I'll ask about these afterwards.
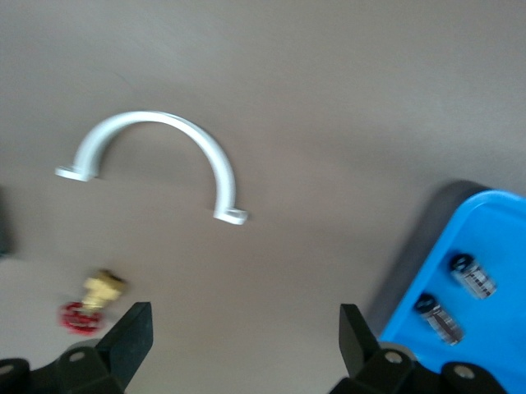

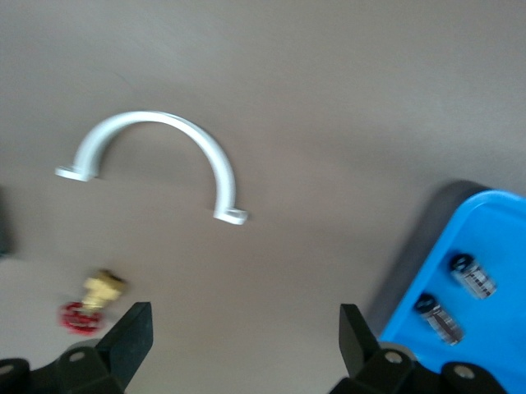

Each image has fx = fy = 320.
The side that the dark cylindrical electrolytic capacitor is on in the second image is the right.
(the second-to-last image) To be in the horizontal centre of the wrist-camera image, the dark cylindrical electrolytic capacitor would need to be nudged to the left.
